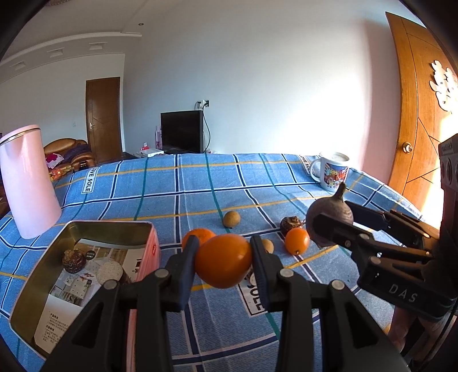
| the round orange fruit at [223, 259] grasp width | 0.031 m |
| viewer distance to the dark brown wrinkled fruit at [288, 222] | 0.257 m |
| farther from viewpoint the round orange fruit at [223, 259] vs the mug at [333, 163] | the mug |
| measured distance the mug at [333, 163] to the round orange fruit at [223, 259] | 0.420 m |
